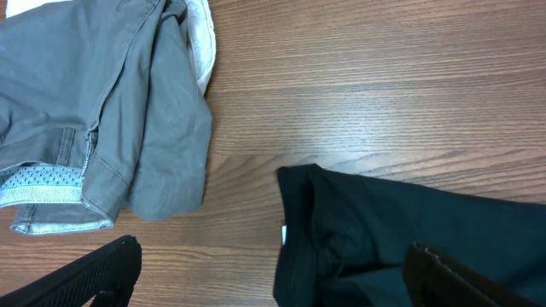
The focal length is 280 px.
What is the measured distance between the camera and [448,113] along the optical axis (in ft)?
1.165

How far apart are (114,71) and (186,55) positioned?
0.239 ft

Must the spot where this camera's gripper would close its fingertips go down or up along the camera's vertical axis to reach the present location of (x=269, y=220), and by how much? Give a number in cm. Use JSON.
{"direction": "down", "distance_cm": 5.5}

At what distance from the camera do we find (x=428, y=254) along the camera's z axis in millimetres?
82

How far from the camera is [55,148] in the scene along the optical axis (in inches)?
12.52

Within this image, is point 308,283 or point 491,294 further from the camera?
point 308,283

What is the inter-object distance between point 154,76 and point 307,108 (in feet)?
0.623

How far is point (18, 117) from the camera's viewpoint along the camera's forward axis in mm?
317

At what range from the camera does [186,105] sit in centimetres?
30.2

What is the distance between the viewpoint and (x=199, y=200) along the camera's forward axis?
1.174 feet

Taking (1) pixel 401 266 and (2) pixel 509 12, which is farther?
(2) pixel 509 12

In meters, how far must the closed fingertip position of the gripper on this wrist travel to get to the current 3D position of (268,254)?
0.293

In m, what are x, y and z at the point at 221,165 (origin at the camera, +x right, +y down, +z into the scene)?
(-0.072, 0.015, 0.380)

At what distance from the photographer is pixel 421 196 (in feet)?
1.121

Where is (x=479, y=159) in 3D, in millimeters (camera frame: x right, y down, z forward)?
(261, 6, 350)

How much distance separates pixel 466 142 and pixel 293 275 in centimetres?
27.9

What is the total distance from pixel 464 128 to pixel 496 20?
145 mm

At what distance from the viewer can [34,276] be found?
39.9cm

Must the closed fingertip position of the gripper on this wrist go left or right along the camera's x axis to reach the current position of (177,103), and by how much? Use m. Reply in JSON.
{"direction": "left", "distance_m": 0.104}

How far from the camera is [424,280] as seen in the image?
0.273 ft

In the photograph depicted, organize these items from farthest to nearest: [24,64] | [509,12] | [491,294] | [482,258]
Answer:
[509,12] > [482,258] > [24,64] > [491,294]

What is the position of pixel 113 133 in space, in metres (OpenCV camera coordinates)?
(-0.158, -0.020, 0.271)

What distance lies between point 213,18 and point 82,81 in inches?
7.41

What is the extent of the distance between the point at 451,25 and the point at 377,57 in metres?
0.104

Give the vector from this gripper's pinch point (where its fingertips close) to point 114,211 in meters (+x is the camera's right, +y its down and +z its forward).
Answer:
(-0.160, 0.024, 0.183)

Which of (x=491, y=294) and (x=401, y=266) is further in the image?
(x=401, y=266)

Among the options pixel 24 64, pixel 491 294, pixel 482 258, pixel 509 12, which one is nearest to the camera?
pixel 491 294
